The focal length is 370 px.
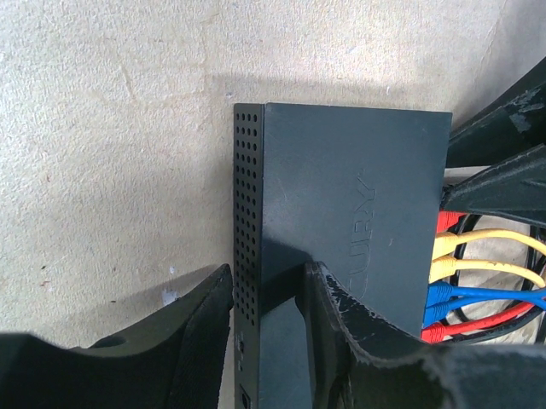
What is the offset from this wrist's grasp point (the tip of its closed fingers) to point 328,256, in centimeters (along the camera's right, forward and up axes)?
(2.3, 0.3, 0.4)

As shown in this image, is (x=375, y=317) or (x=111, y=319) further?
(x=111, y=319)

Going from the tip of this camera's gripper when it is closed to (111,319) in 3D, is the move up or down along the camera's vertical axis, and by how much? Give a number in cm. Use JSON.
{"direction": "down", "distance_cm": 1.8}

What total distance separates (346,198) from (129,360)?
11.7cm

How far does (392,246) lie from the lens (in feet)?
0.549

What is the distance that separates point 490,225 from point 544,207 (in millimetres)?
77

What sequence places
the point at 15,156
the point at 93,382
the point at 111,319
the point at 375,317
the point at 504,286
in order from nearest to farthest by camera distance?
the point at 93,382 < the point at 375,317 < the point at 15,156 < the point at 111,319 < the point at 504,286

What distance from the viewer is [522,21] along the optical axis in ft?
0.705

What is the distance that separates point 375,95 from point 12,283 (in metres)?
0.164

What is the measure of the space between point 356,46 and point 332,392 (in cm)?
14.3

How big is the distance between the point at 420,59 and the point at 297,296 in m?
0.134

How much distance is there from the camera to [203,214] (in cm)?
14.7

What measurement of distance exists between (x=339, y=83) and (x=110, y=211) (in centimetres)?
10.8

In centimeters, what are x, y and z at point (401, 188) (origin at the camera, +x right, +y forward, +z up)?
(5.8, 16.2, 0.7)

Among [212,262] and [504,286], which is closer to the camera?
[212,262]

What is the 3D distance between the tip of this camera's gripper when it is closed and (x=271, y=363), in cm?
4.0

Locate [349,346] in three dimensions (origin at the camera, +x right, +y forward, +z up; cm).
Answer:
(1.4, 6.8, -2.7)

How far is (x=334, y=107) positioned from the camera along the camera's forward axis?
5.36 inches

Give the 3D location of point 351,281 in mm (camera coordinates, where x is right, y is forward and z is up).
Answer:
(35, 160, -34)

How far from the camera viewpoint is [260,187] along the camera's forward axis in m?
0.130

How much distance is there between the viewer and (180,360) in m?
0.065

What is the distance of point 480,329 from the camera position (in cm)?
25.2

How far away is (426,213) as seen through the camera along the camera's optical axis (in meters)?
0.173

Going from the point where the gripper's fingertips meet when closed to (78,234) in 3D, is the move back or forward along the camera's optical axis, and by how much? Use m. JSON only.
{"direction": "back", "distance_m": 0.020}

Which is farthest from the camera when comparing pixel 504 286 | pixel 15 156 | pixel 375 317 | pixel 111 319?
pixel 504 286

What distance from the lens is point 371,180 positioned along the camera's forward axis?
0.501 feet
